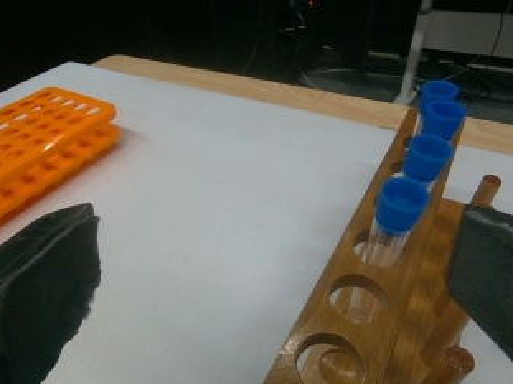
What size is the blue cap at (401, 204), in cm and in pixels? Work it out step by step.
Actual span ≈ 2.0 cm
Opposite edges: (393, 232), (409, 180)
Span in the image = sqrt((409 - 393)^2 + (232 - 180)^2) = 54 px
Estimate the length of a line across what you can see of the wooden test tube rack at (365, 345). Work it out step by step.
Actual span ≈ 6.6 cm
Opposite edges: (335, 250), (465, 321)
Span in the image = sqrt((465 - 335)^2 + (321 - 250)^2) = 148 px
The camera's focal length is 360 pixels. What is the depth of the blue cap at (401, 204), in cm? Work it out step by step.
Depth = focal length * actual span / span in the image = 360 * 2.0 / 54 = 13.3 cm
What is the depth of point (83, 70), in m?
0.597
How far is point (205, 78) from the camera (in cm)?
57.5
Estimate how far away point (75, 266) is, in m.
0.074
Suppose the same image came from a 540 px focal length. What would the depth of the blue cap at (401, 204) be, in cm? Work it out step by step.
Depth = focal length * actual span / span in the image = 540 * 2.0 / 54 = 20.0 cm
